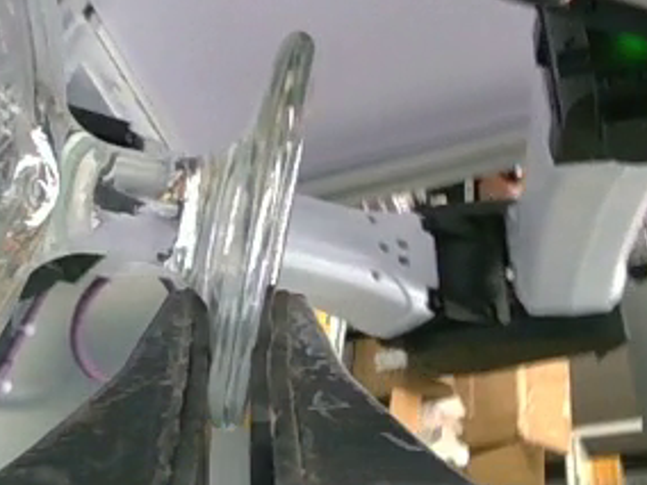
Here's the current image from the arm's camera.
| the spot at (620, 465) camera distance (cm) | 422.1 |
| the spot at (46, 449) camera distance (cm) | 8.6 |
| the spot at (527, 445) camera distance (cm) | 337.4 |
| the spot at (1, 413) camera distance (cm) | 58.0 |
